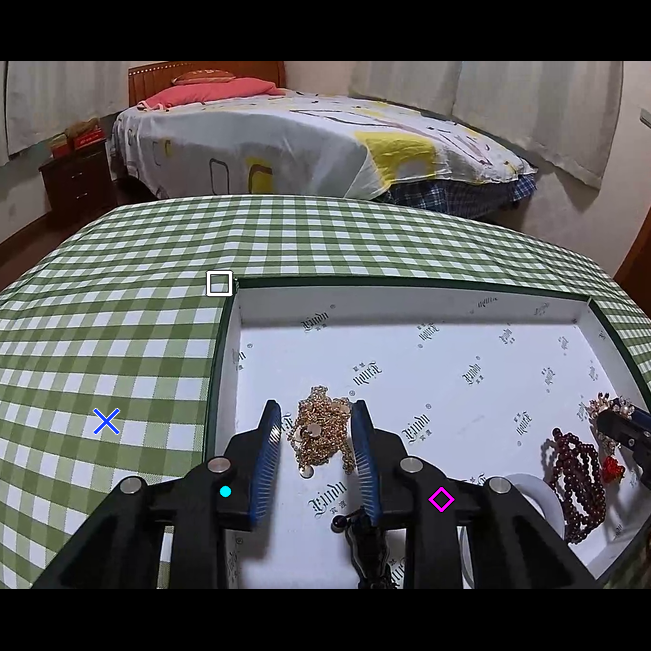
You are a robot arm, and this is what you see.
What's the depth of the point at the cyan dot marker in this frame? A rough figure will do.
around 67 millimetres
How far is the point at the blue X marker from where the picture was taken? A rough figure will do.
around 123 millimetres
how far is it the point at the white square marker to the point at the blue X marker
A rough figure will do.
around 131 millimetres
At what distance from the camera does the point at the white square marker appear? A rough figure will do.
around 214 millimetres
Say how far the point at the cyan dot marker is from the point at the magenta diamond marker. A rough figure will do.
around 58 millimetres
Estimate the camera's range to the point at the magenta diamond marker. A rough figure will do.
around 62 millimetres
